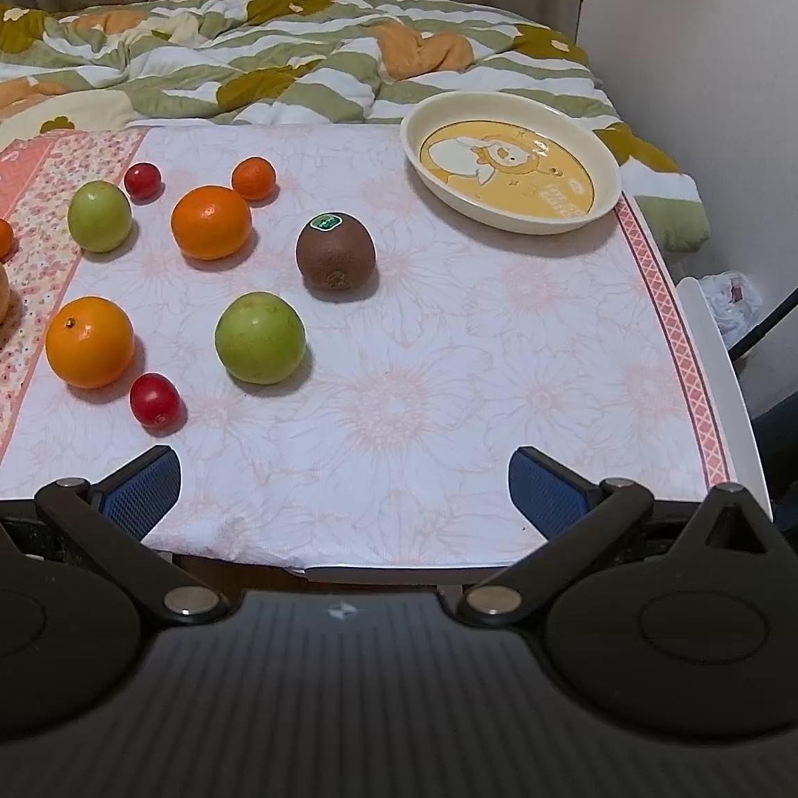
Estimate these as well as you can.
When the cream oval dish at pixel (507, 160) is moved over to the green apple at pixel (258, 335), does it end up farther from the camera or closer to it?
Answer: closer
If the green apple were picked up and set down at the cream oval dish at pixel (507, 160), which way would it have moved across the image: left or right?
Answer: right
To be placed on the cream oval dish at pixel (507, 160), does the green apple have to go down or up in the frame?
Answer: up
